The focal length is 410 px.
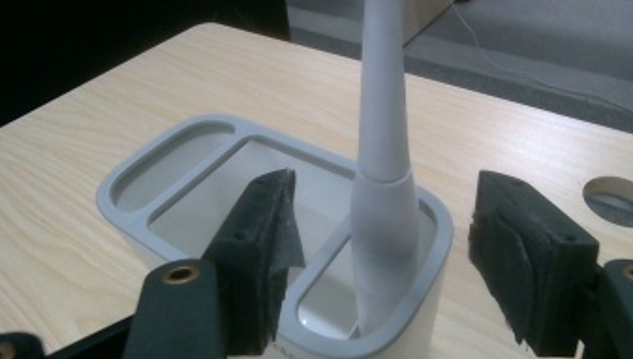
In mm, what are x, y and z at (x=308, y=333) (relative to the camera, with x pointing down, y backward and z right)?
(47, -127, -2)

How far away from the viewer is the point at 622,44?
4.841 feet

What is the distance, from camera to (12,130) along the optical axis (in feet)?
1.454

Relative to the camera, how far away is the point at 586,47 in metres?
1.484

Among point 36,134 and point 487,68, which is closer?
point 36,134

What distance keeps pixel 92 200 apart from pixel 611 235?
1.293 feet

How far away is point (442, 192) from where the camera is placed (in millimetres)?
306

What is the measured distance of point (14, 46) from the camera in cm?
77.9

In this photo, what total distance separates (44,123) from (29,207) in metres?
0.130

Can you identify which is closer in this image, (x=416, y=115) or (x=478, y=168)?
(x=478, y=168)

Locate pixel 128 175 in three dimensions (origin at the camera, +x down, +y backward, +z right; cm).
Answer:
(-0.2, -19.6, -8.7)

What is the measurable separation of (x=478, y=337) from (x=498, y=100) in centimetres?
23.7

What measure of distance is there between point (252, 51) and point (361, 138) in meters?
0.424

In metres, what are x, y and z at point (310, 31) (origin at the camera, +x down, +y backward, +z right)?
(-0.663, -1.819, -0.022)

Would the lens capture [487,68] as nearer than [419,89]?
No

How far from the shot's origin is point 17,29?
2.547 ft

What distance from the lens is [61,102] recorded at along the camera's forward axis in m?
0.473

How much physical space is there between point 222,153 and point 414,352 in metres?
0.122

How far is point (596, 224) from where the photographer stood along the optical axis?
0.267 m

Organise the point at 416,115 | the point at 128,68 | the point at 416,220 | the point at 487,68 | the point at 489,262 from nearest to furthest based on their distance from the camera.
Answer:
the point at 489,262 → the point at 416,220 → the point at 416,115 → the point at 128,68 → the point at 487,68

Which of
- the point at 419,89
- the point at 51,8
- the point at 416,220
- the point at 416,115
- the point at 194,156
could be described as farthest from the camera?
the point at 51,8

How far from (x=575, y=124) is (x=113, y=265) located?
38.8 cm

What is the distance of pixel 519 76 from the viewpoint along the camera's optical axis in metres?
1.411
